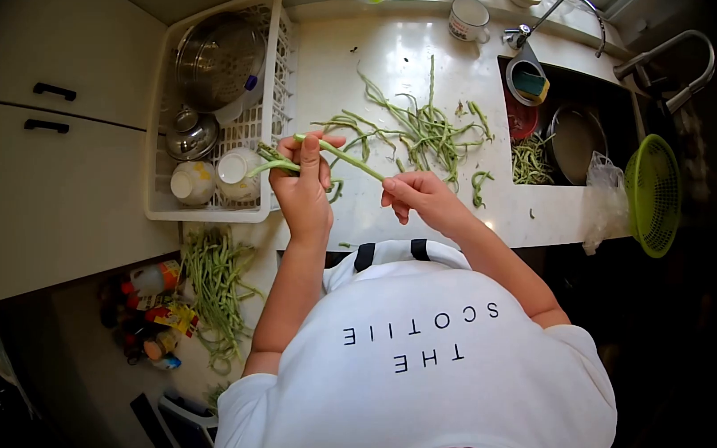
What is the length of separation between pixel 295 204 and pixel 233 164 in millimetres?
263

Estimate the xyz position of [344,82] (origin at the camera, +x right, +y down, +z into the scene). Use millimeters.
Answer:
(-29, -326, 570)

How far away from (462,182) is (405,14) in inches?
17.56

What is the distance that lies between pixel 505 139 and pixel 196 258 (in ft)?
2.559

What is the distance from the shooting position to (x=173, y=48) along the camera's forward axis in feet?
1.498

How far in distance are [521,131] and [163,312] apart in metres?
1.259

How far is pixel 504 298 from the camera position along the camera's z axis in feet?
0.815

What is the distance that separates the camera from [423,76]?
545mm

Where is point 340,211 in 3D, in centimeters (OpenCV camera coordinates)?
(-4.0, -2.8, 60.5)

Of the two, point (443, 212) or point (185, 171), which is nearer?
point (443, 212)

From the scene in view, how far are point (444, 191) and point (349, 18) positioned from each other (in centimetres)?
53.1

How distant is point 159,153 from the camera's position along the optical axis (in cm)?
55.1

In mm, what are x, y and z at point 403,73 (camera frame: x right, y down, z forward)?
(107, -343, 552)

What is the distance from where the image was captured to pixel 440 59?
0.533 metres

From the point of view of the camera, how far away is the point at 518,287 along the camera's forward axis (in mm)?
337

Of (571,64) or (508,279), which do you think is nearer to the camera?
(508,279)

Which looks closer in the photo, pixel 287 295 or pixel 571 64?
pixel 287 295

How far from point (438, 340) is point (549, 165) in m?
0.791

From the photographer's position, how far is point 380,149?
57.6cm

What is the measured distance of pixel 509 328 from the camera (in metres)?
0.217

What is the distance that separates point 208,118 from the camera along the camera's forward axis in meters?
0.527
